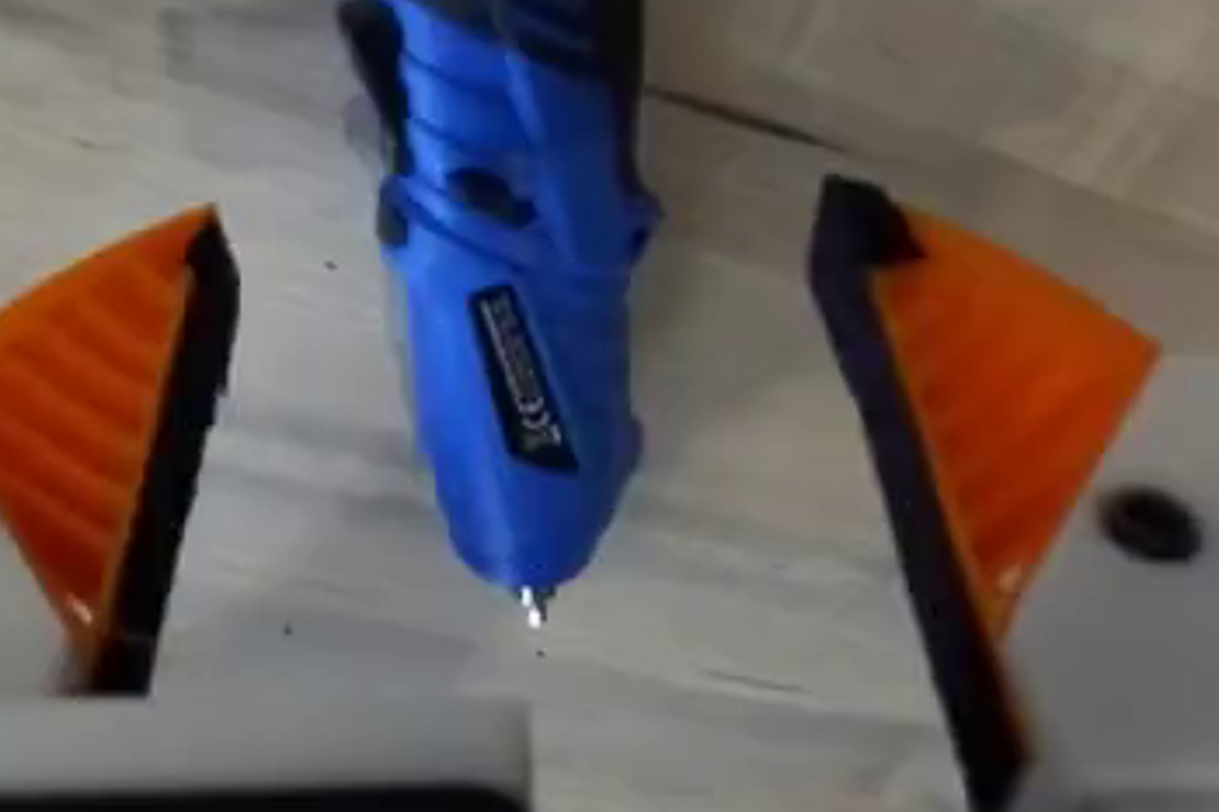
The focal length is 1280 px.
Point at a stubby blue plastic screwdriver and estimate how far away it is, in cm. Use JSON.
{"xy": [496, 141], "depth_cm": 24.0}
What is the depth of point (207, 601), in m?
0.340
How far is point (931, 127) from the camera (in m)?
0.290
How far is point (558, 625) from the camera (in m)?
0.356
